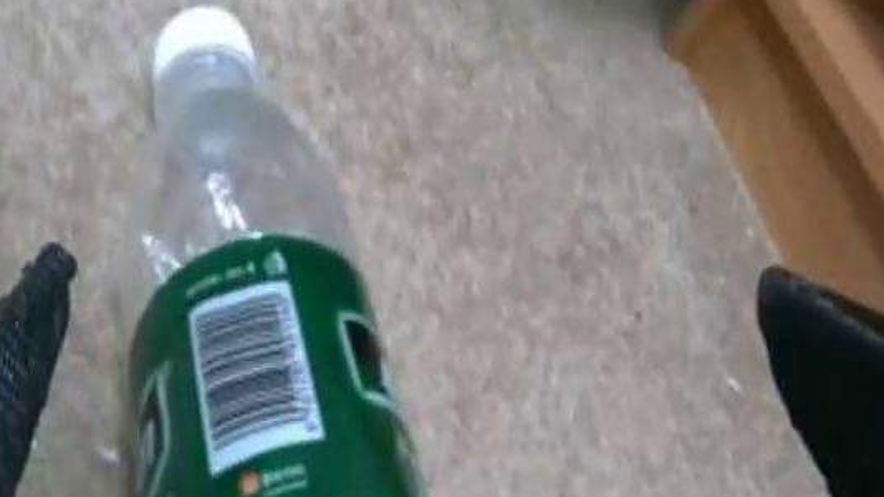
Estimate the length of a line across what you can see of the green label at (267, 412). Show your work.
Real size ≈ 5.4 cm
Edges: (134, 453), (386, 377)
Size in the image = √((386 − 134)² + (453 − 377)²) = 263 px
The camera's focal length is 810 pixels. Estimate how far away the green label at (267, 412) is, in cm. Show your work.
Depth = focal length × real size / size in the image = 810 × 5.4 / 263 = 16.6 cm
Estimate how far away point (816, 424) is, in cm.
10.8
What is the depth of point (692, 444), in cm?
32.1
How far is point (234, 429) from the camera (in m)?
0.155
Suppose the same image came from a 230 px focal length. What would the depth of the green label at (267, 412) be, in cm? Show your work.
Depth = focal length × real size / size in the image = 230 × 5.4 / 263 = 4.7 cm
